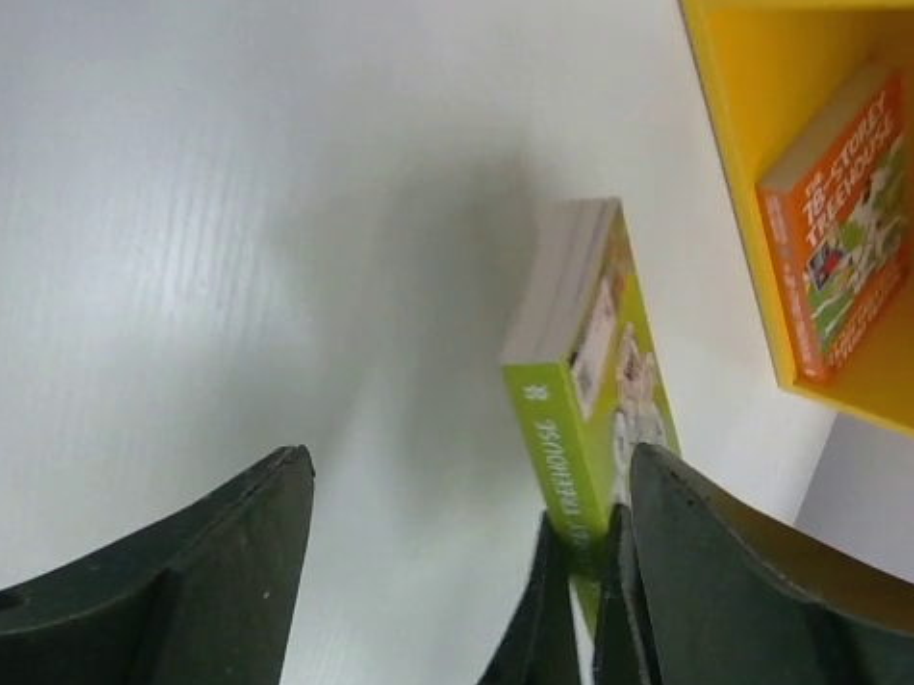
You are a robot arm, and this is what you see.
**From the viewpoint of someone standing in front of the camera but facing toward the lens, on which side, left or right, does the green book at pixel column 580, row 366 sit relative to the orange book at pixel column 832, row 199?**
Right.

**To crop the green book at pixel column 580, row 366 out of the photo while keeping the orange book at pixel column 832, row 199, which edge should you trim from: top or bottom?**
Bottom.

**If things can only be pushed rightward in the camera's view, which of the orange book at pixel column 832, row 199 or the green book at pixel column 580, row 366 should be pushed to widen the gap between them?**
The orange book.

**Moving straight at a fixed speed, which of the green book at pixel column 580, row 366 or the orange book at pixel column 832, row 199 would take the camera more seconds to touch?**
The orange book.

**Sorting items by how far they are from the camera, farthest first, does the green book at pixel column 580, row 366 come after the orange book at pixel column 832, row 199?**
Yes.

